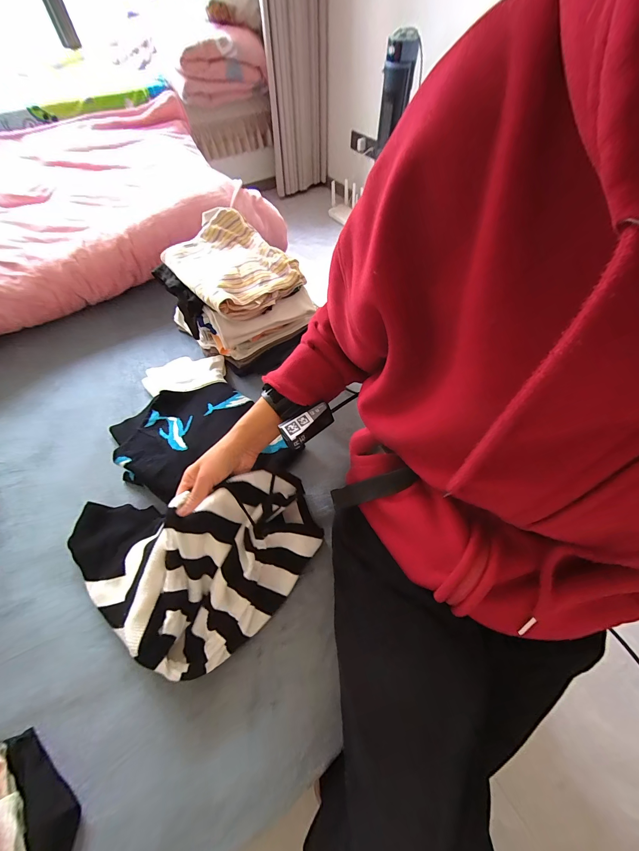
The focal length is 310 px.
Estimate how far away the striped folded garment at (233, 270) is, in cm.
58.0
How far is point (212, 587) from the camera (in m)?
0.319
